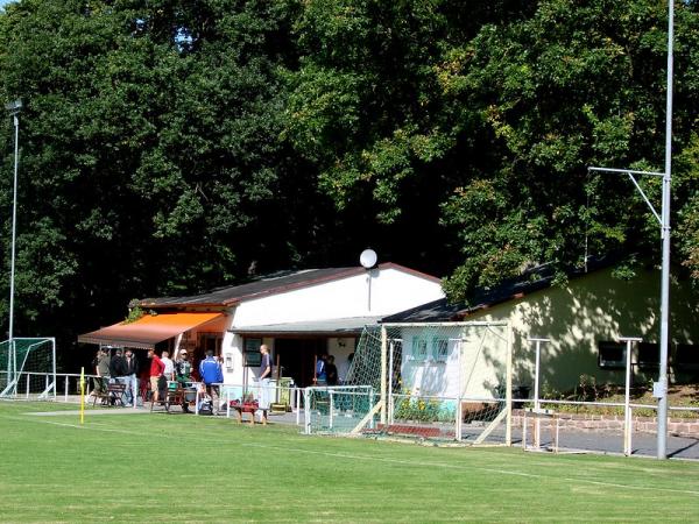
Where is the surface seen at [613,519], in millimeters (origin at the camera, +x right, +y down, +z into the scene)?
(2889, 2825, 14250)

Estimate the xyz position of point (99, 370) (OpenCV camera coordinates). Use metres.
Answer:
(-7.95, 3.47, 41.41)

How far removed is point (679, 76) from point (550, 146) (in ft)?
11.6

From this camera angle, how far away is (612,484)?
18.6 m

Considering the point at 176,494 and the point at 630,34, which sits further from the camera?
the point at 630,34

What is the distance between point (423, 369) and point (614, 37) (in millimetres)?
9906

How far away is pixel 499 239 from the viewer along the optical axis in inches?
1346

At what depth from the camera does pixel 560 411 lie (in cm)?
3209

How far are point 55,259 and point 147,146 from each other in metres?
5.77

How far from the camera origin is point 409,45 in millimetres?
37344

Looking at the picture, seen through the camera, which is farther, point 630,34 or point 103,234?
point 103,234

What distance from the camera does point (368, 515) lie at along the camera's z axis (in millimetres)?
14117

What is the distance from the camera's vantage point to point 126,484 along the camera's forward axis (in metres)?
16.8

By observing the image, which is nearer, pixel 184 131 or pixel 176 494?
pixel 176 494

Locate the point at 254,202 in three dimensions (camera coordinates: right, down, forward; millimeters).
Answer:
(-3725, -2354, 51062)

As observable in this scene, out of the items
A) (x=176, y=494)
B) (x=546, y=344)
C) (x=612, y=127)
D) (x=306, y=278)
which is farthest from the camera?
(x=306, y=278)

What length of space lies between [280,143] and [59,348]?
505 inches

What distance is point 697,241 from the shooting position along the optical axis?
101 ft

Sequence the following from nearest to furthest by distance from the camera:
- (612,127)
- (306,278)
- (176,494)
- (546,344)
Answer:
(176,494) → (612,127) → (546,344) → (306,278)

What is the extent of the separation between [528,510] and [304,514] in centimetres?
267

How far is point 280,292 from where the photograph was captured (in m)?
43.5

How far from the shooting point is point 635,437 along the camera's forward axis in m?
30.5

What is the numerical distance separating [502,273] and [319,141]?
869 cm
